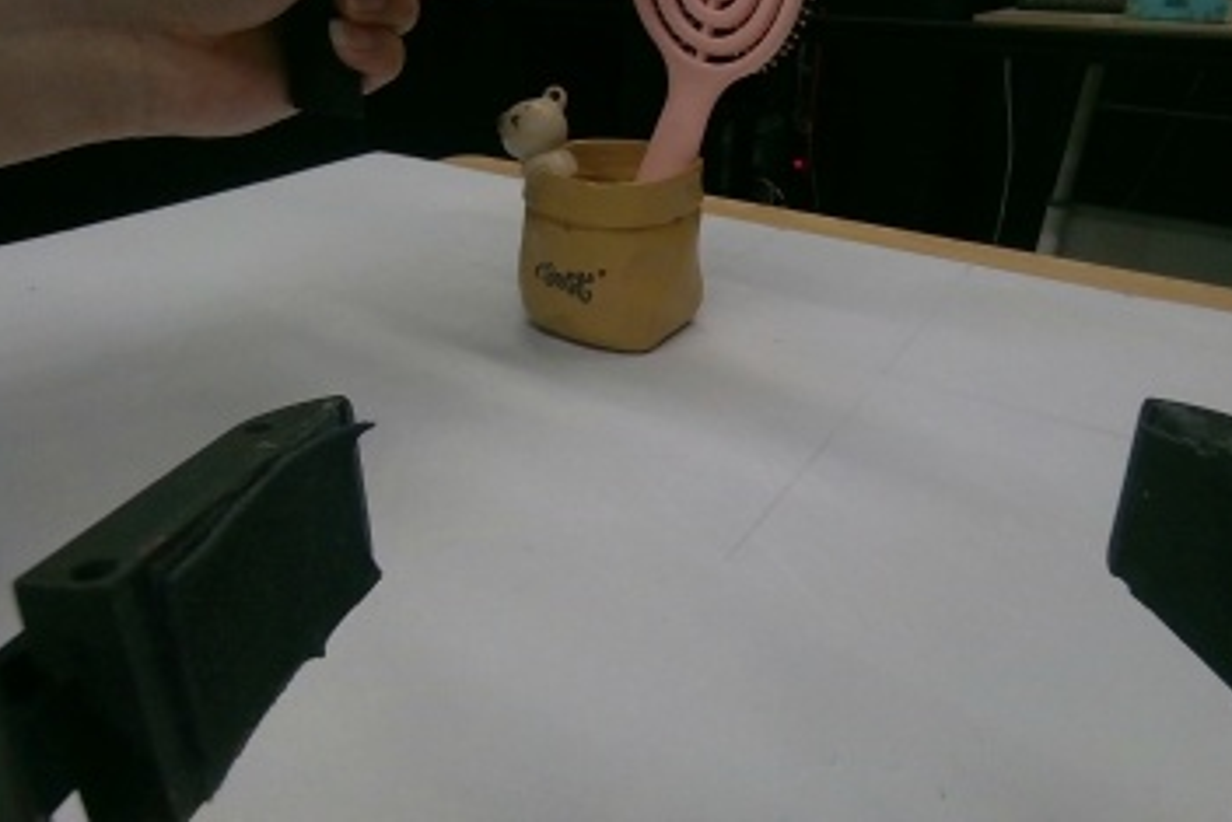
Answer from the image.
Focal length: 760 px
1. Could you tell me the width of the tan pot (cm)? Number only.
7.6
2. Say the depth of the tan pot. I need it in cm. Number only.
31.1
